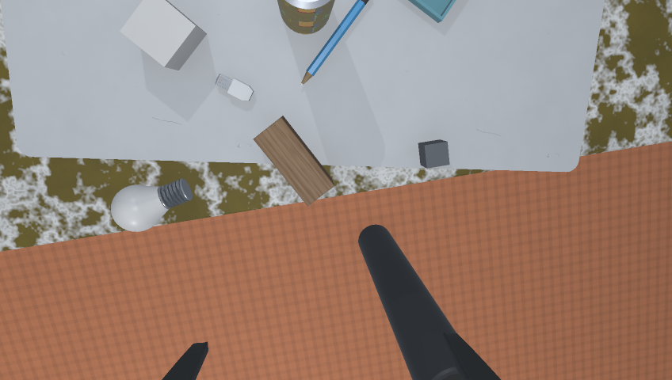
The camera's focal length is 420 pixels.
Need depth of the bulb at (x=147, y=203) from the camera. 16.9 inches
Where along the depth axis is the pencil at (x=334, y=39), counting from the camera? 17.4 inches
Estimate how far the point at (x=243, y=159) lies from the cube at (x=433, y=153) in the physical scene. 8.3 inches
Can you tell if the plug at (x=235, y=87) is more than 40 inches away from the camera? Answer yes or no. no
